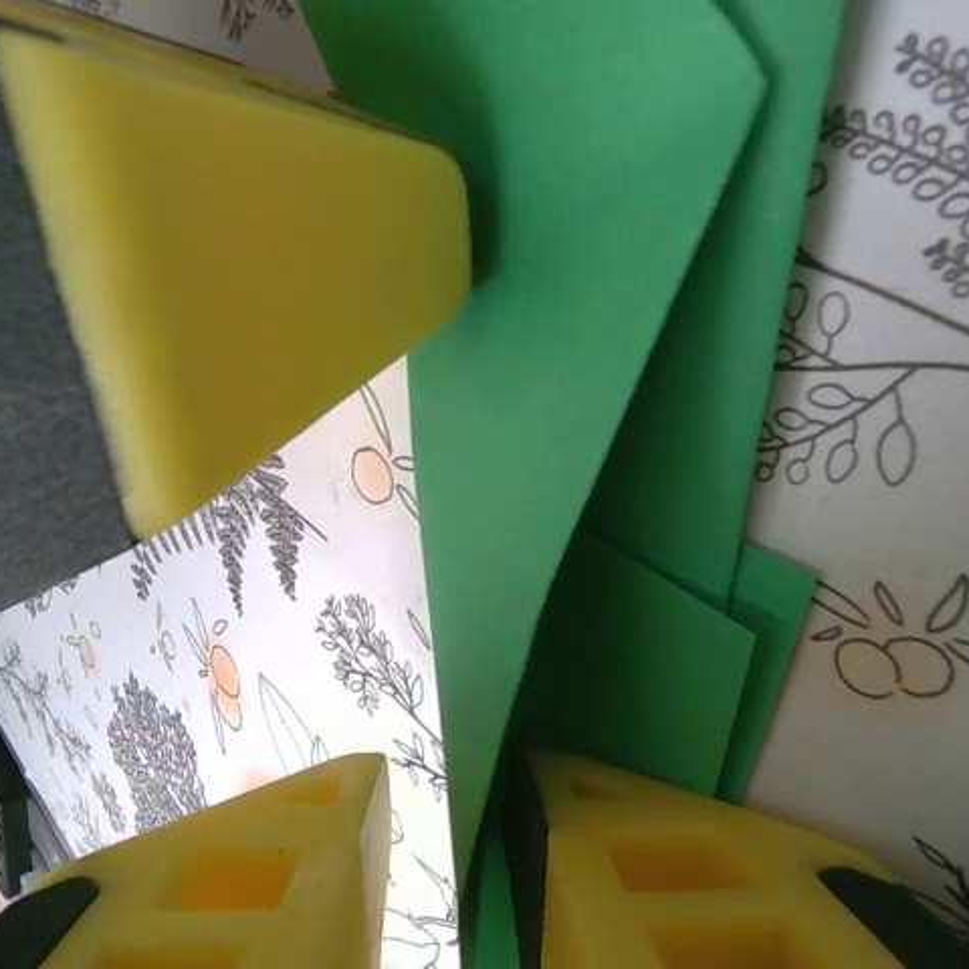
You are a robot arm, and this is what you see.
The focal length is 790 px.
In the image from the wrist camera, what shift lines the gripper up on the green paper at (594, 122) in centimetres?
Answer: Right by 1.2 centimetres / up by 7.1 centimetres
